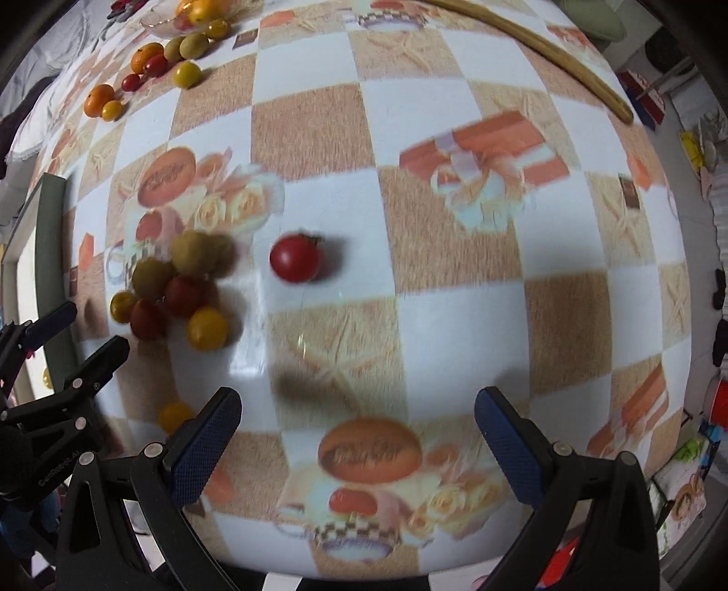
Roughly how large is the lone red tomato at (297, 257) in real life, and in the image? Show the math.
Real size ≈ 2.3 cm
Endpoints: (269, 257), (322, 257)
Apparent size = 322 − 269 = 53 px
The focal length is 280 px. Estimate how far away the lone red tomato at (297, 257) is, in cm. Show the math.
Depth = focal length × real size / apparent size = 280 × 2.3 / 53 = 12.2 cm
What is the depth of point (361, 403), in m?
0.13
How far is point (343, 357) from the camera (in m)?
0.13
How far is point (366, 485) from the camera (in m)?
0.13
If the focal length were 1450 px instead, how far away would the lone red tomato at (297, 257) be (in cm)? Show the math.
Depth = focal length × real size / apparent size = 1450 × 2.3 / 53 = 62.9 cm
